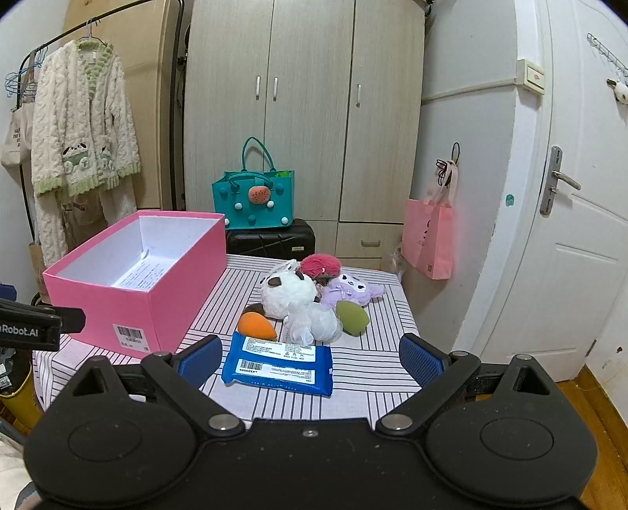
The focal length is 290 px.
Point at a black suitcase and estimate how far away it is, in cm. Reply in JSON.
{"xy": [295, 241], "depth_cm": 114.1}
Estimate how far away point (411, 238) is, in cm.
115.3
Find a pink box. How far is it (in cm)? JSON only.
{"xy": [140, 280], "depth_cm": 49.6}
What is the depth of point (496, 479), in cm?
3.4
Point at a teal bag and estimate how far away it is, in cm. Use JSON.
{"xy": [251, 199], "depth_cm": 103.6}
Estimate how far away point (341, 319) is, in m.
0.42
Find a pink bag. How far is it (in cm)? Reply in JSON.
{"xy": [428, 222], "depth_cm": 105.0}
